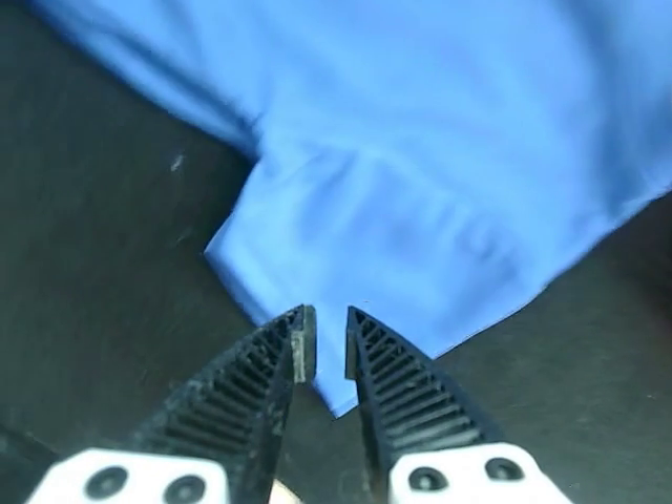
- closer one (pixel x=259, y=164, pixel x=90, y=405): pixel x=259, y=164
- camera-to-pixel x=218, y=215 distance (m): 0.213
- farther from camera (pixel x=227, y=184 vs pixel x=542, y=454): pixel x=542, y=454
- true distance pixel x=542, y=454 to the blue sleeve at x=399, y=232 (m): 0.141
- d(pixel x=90, y=405, pixel x=227, y=184) (m): 0.130
